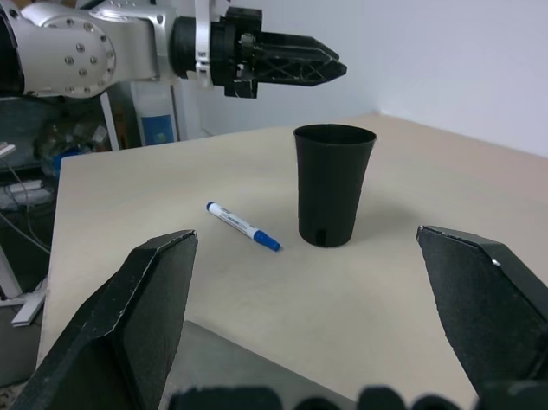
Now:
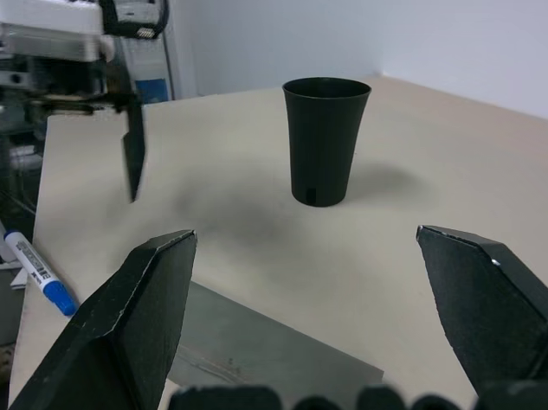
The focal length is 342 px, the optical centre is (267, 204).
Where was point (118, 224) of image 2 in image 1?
hidden
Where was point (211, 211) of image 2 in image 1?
[221, 252]
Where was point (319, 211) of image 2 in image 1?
[327, 251]
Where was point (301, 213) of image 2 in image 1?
[310, 253]
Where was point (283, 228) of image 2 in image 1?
[292, 270]
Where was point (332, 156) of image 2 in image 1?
[340, 199]
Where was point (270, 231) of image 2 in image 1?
[280, 272]
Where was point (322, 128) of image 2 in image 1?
[330, 172]
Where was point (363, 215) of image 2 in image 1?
[370, 256]
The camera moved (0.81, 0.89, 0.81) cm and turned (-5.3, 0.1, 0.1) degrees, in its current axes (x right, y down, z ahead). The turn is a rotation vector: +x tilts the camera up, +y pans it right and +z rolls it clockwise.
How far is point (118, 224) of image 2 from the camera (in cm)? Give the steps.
Same point in image 1: hidden, so can't triangulate
Depth by eye: about 31.7 cm
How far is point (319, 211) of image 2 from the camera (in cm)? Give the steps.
Same point in image 1: (327, 251)
Lens distortion: small
With the camera's turn undone = (327, 251) rotated by (5.3, -0.1, -0.1) degrees = (326, 219)
Disparity in y = 219 - 211 = 8 px, too small to triangulate
Depth by eye: about 33.4 cm
